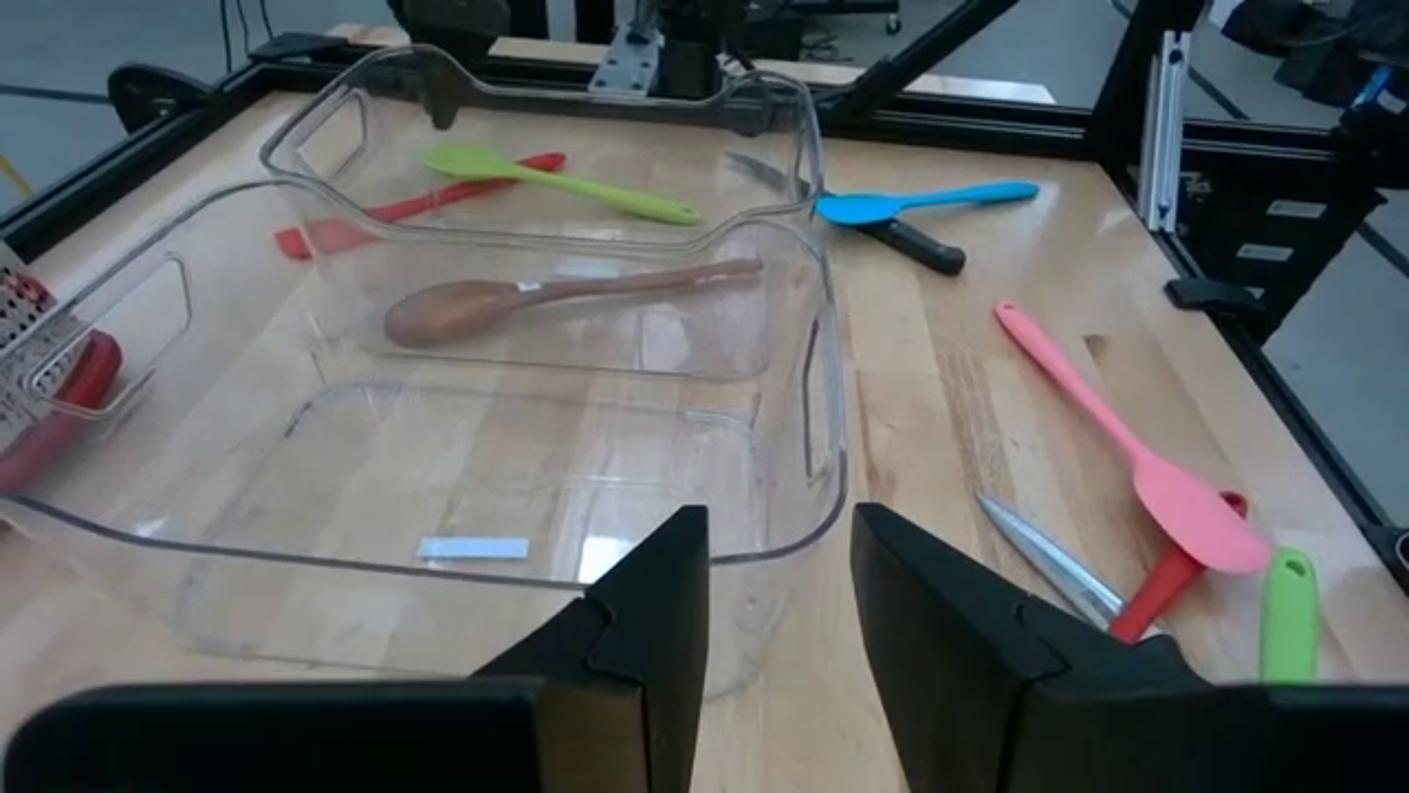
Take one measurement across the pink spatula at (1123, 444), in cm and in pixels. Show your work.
Physical span: about 18.7 cm
Edges: (997, 318), (1251, 572)
Apparent span = sqrt((1251 - 997)^2 + (572 - 318)^2) = 359 px
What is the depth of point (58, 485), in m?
0.307
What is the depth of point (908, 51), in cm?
56.5
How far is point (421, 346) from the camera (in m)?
0.384
